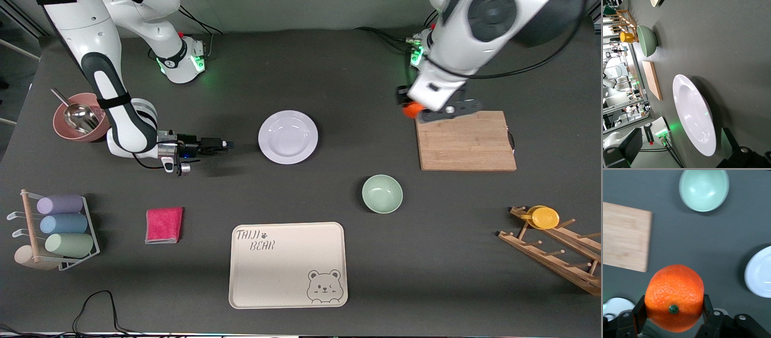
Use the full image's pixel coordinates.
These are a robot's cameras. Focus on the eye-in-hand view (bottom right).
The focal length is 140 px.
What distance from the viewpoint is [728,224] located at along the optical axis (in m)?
0.474

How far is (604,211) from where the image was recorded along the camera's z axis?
0.467m

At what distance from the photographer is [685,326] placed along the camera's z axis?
0.136 m

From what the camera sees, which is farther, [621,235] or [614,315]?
[614,315]

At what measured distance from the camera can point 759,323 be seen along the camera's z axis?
61.3 centimetres

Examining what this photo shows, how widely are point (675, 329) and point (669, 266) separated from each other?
0.225 feet

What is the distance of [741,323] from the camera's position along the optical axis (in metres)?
0.099

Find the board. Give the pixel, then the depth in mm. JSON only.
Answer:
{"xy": [610, 247], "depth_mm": 513}

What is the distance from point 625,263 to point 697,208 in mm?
346

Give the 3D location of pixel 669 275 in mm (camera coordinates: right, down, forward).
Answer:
(-18, 23, 140)

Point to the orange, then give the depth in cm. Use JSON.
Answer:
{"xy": [674, 297], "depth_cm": 12.7}

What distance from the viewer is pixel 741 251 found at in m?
0.505

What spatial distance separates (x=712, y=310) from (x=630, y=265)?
48.7 centimetres

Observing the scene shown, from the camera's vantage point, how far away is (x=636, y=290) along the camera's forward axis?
23.13 inches

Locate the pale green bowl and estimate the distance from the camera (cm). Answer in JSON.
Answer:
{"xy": [703, 189], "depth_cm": 43.2}

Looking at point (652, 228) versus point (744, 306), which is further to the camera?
point (744, 306)

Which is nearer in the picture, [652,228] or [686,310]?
[686,310]

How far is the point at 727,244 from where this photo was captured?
0.498 m

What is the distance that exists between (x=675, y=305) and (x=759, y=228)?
17.95 inches

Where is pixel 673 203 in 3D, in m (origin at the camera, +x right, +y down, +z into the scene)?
(-0.045, -0.171, 0.459)
